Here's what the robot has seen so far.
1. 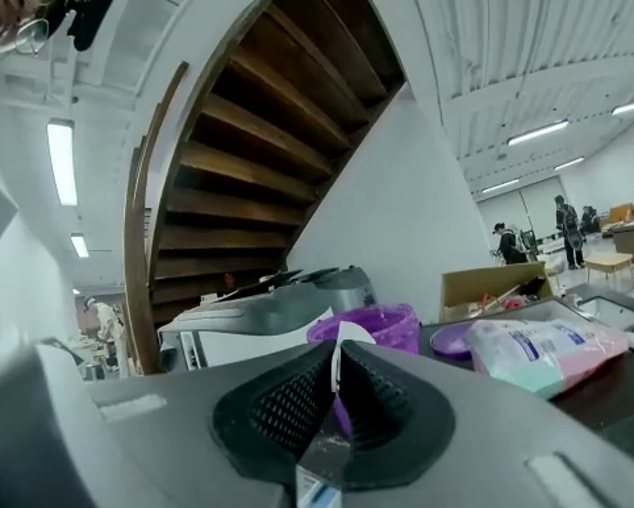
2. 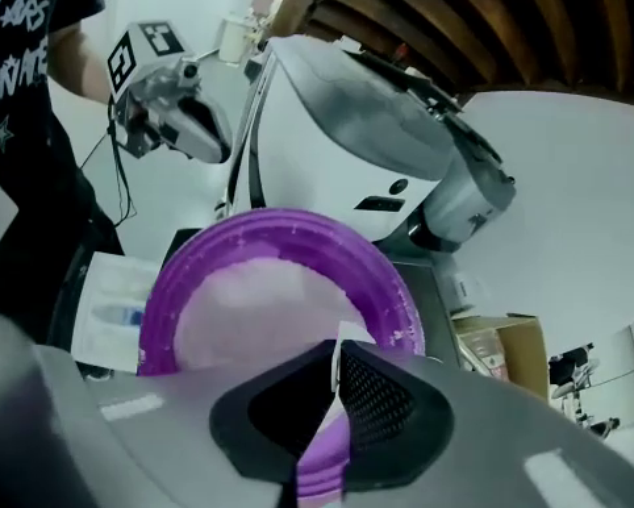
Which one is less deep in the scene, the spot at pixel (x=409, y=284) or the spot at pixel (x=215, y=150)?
spot at pixel (x=215, y=150)
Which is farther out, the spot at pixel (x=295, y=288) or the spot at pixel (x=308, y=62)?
spot at pixel (x=308, y=62)
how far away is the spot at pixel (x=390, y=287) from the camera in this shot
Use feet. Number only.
0.5
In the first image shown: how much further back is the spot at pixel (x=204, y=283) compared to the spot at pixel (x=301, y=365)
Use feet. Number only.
5.2
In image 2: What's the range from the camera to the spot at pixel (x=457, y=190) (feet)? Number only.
2.2
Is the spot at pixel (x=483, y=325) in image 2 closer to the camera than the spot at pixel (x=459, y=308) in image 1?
Yes.
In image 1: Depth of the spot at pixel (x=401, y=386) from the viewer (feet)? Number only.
0.2
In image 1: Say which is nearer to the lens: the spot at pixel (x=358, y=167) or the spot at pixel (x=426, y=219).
spot at pixel (x=426, y=219)
